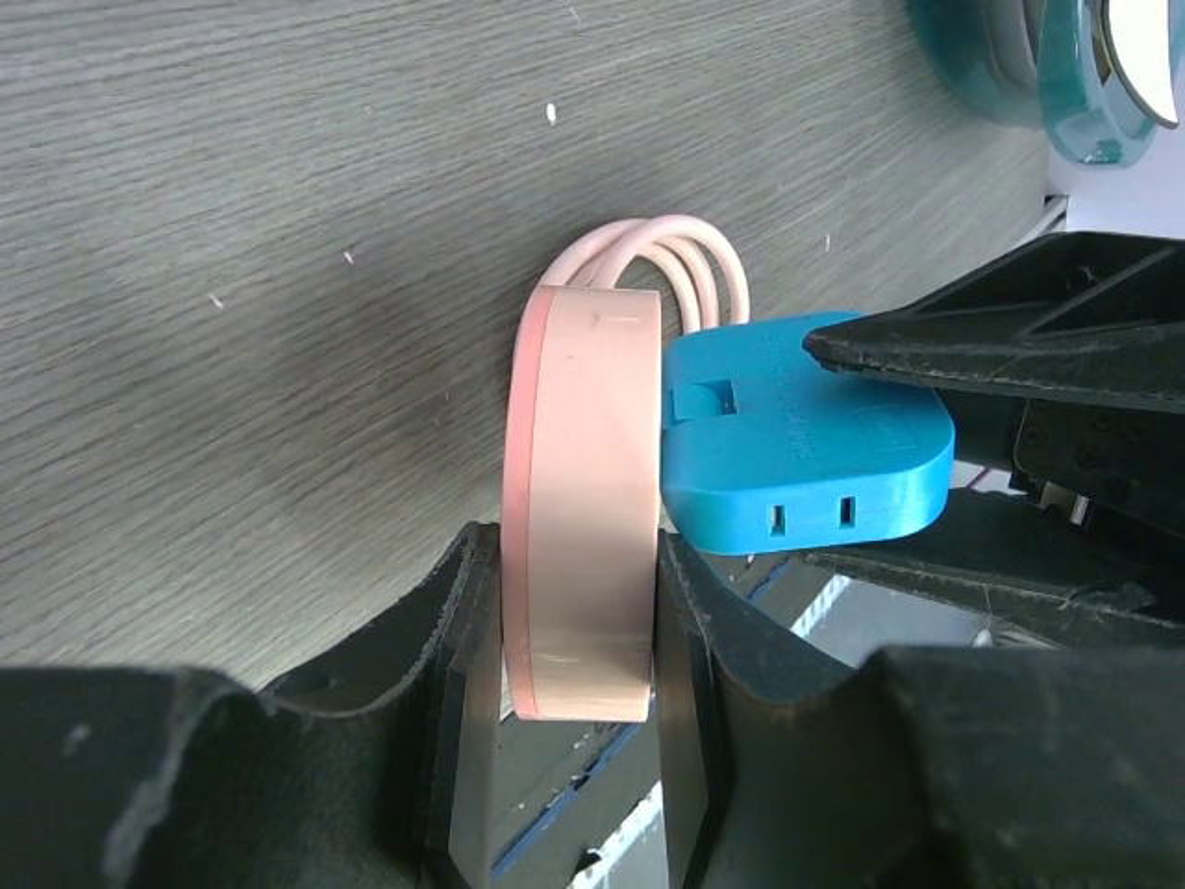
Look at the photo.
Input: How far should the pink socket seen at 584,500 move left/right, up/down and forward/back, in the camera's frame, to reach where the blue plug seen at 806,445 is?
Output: Right 4.1 centimeters, up 1.0 centimeters, forward 0.9 centimeters
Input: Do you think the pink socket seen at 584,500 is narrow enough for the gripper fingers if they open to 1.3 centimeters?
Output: No
